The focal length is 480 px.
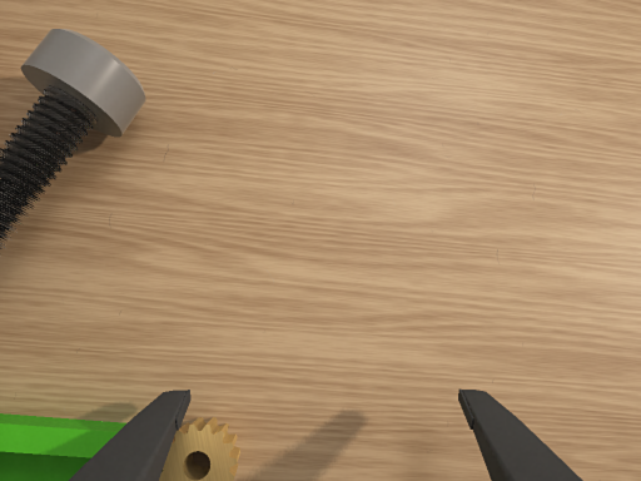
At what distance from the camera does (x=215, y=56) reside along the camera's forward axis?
20.6 cm

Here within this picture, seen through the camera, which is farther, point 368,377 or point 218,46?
point 218,46

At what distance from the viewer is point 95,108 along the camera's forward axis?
0.545 feet

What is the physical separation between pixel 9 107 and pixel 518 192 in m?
0.211

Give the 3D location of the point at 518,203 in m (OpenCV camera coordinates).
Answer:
(0.084, -0.016, 0.204)

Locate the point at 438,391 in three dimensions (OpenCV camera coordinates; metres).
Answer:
(0.045, 0.057, 0.182)

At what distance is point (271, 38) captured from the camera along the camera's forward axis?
0.211 m

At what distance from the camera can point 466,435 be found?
0.589 ft

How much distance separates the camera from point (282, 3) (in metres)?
0.215

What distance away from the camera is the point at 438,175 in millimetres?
203

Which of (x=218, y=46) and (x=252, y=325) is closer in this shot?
(x=252, y=325)

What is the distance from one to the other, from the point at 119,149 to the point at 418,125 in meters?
0.124

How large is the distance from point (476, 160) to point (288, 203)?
0.273 feet

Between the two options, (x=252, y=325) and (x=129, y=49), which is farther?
(x=129, y=49)

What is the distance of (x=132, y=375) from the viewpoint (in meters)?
0.172

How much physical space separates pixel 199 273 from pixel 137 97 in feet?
0.225

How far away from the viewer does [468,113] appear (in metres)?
0.212
